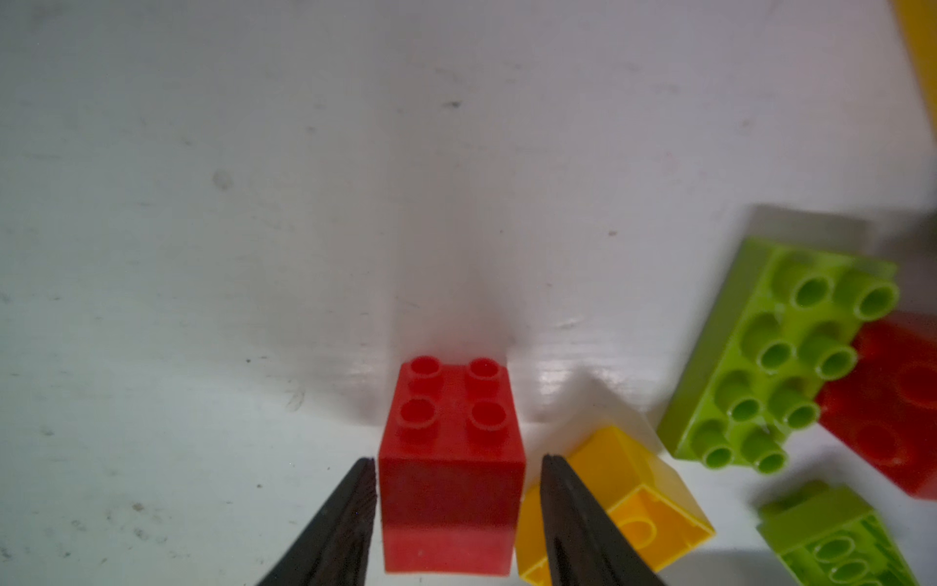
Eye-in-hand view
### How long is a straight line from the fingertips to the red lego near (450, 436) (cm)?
2.8 centimetres

